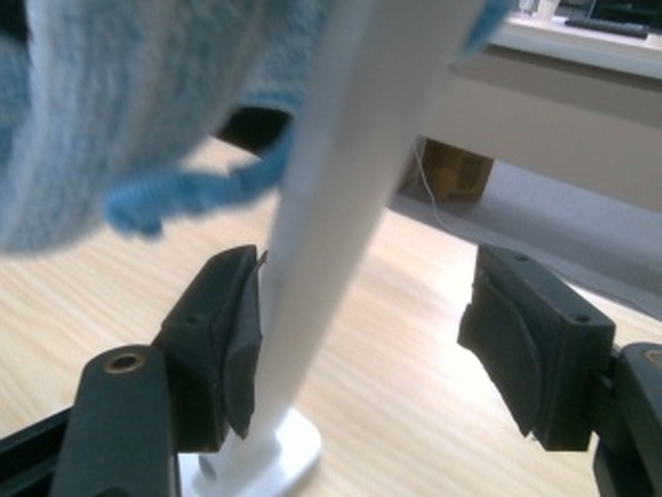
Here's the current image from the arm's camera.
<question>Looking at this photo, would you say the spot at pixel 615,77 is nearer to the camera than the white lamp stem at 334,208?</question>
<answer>no</answer>
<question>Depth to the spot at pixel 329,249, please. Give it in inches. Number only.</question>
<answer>4.8</answer>
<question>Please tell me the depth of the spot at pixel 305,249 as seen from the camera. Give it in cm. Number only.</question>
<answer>12.0</answer>
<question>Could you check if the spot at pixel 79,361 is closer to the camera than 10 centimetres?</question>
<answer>no</answer>
